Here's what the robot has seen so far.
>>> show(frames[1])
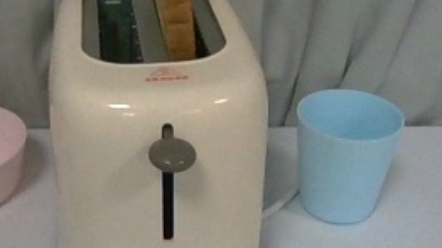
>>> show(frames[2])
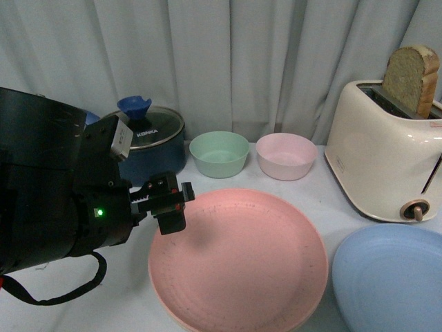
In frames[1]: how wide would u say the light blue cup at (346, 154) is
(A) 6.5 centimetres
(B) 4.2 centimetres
A

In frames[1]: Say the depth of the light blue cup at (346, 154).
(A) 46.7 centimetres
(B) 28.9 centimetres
A

